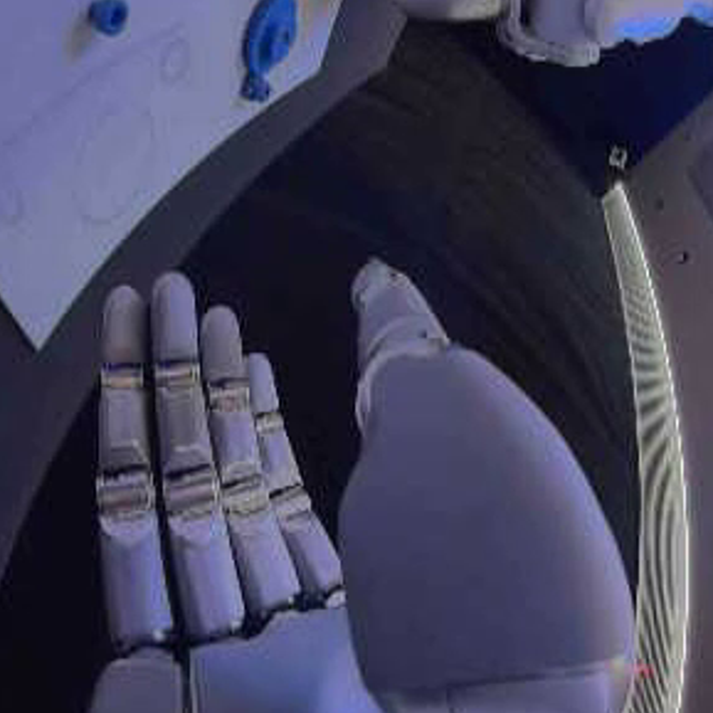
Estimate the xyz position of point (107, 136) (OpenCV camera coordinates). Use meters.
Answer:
(-0.138, -0.103, 0.143)

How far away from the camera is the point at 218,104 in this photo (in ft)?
0.77

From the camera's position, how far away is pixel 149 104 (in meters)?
0.16

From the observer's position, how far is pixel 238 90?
247mm

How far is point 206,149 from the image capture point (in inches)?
10.03

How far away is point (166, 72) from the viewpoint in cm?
16.0

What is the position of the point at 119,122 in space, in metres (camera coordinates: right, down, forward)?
(-0.133, -0.111, 0.146)

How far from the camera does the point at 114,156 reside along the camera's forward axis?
0.16 m

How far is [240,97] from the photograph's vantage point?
0.844 feet

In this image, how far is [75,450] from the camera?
23.1 centimetres

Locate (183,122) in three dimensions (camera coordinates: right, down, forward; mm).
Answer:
(-124, -140, 205)

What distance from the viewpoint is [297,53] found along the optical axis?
298 millimetres
